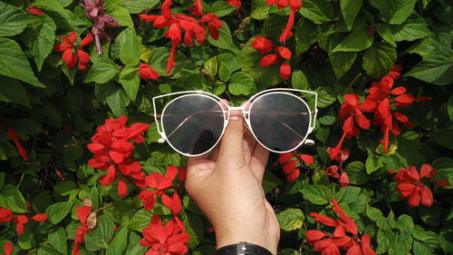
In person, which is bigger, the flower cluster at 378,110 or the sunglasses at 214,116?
the sunglasses
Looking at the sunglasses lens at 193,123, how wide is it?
5.6 cm
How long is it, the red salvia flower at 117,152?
6.4 cm
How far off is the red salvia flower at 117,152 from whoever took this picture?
40.3 cm
